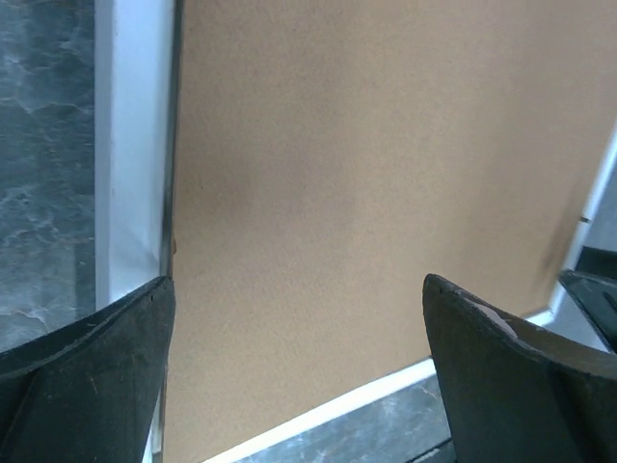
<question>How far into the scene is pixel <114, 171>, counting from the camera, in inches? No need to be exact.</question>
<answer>6 inches</answer>
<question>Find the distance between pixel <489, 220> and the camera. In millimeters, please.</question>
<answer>311 millimeters</answer>
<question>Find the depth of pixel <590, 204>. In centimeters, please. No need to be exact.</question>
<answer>41 centimeters</answer>
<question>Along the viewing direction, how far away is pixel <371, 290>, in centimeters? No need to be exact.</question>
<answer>26 centimeters</answer>
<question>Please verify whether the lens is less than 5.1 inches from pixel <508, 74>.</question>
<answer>No</answer>
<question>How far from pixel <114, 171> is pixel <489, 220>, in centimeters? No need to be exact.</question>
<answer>26 centimeters</answer>
